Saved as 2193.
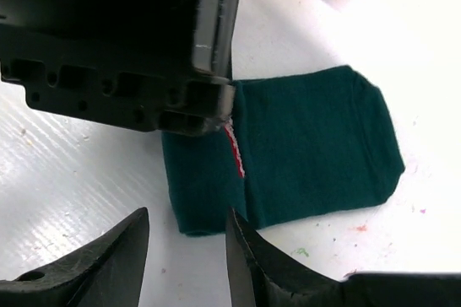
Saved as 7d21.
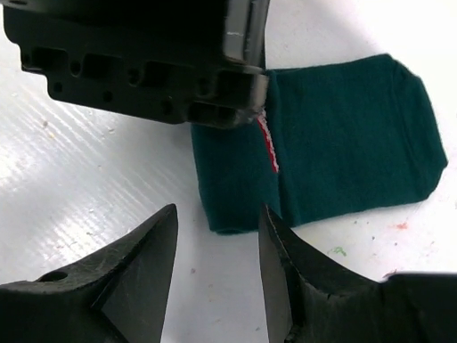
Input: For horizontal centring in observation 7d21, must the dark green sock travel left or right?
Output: Left
